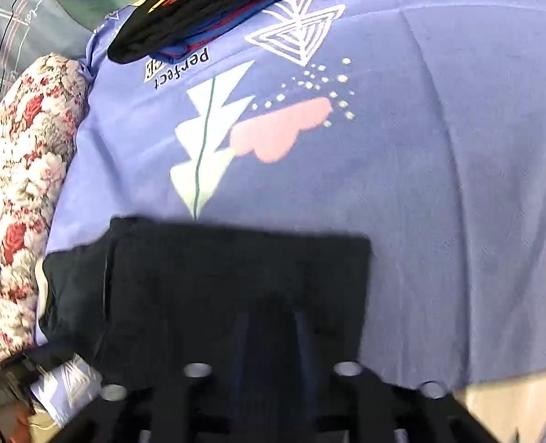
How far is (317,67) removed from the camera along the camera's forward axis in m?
0.22

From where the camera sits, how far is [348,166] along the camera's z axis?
0.587 ft

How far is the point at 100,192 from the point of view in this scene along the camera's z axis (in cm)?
36.3

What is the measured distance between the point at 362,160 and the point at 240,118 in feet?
0.41

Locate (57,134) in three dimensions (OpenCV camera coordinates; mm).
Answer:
(-451, -195, 451)

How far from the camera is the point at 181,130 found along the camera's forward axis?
288 mm

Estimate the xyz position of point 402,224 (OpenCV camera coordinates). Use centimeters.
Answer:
(7.4, 0.1, 15.1)

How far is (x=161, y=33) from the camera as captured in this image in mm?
249

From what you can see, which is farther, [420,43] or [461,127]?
[420,43]

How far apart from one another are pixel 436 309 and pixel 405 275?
0.03 metres

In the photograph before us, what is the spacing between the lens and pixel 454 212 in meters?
0.14

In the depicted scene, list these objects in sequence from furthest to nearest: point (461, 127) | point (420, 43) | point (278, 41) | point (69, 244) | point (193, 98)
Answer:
1. point (69, 244)
2. point (193, 98)
3. point (278, 41)
4. point (420, 43)
5. point (461, 127)

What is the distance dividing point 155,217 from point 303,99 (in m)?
0.18

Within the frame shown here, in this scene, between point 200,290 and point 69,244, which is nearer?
point 200,290

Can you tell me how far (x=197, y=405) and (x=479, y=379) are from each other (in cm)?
13.9

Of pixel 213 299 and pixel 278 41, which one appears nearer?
pixel 213 299

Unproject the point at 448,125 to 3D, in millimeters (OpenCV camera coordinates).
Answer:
(112, -65, 150)

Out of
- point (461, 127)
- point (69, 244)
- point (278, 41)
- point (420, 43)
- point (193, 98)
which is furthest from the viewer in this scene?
point (69, 244)

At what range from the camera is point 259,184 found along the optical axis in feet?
0.69

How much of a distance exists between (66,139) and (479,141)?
677 millimetres

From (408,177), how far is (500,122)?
0.08 meters

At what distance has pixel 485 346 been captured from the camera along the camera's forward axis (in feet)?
0.35

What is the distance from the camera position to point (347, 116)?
19.0 cm
